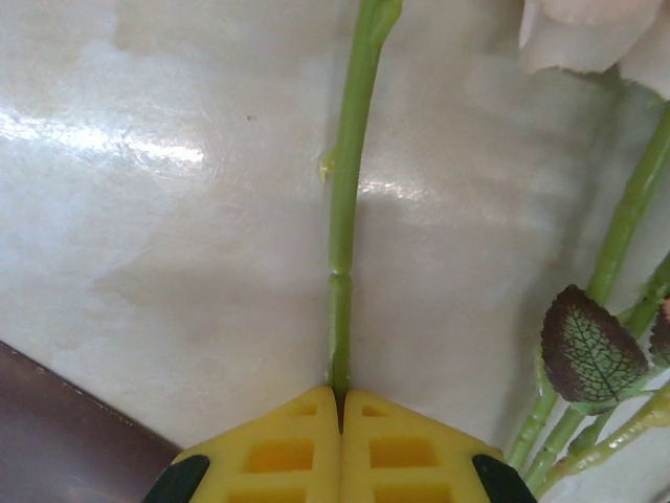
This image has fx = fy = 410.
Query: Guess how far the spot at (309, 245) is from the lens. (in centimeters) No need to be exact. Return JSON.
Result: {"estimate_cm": 8}
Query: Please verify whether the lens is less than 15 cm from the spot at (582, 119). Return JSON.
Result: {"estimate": true}
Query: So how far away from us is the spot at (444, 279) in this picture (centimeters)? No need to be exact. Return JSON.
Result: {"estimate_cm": 9}
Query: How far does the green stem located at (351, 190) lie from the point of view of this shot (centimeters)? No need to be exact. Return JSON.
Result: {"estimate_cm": 8}
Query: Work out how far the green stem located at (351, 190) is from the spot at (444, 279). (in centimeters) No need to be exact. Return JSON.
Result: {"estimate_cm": 3}
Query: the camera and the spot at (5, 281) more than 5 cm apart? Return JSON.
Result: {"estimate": true}
